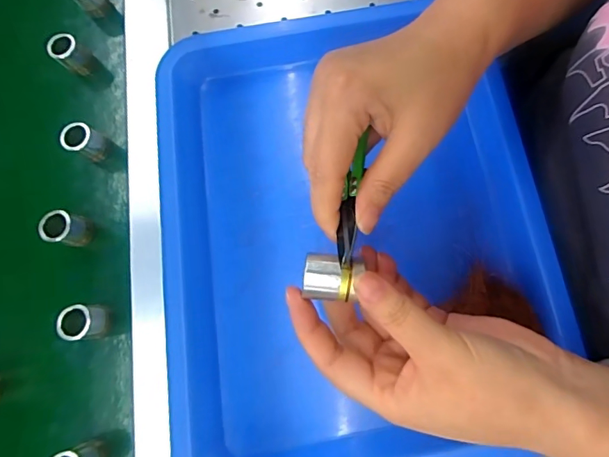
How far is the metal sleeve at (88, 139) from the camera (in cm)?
35.0
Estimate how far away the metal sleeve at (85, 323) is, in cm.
30.7
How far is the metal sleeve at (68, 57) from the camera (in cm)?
37.5
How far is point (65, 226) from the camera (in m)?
0.317
